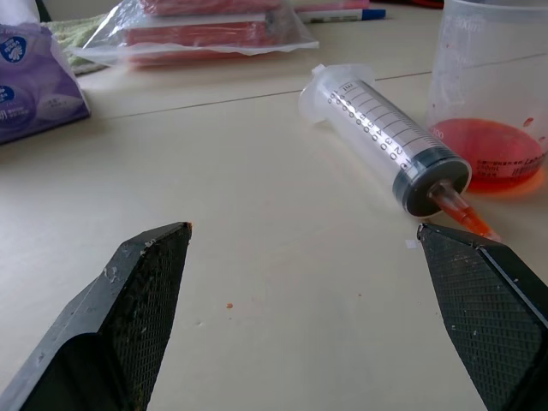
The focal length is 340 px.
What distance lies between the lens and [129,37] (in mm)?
382

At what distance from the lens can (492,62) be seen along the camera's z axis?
15.2 centimetres

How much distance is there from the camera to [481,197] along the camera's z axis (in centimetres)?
19.1

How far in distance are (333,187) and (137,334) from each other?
16.1 centimetres

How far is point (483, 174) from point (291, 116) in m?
0.151

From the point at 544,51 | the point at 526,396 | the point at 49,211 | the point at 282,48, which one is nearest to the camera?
the point at 526,396

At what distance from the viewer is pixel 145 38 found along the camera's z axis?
1.249 ft

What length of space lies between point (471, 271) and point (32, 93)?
0.347 m

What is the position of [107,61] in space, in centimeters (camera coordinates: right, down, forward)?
(-18.9, -16.8, 38.6)

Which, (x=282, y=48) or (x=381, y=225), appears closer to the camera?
(x=381, y=225)

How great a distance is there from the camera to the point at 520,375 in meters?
0.061

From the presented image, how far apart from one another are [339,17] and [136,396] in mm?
526

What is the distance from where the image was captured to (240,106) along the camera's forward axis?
30.1 cm

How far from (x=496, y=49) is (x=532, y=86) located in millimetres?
25

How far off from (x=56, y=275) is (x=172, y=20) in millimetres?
324

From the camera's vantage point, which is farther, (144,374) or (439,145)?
(439,145)

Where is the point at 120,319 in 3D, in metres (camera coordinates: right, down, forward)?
(-0.028, 0.021, 0.061)

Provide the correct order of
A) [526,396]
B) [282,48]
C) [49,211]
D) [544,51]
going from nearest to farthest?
1. [526,396]
2. [544,51]
3. [49,211]
4. [282,48]

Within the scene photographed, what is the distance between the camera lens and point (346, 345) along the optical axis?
5.13 inches

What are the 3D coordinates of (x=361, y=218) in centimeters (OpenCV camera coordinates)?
(4.9, 0.7, 18.6)

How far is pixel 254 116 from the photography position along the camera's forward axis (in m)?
0.286

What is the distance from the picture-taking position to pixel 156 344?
7.4cm

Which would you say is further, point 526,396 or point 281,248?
point 281,248
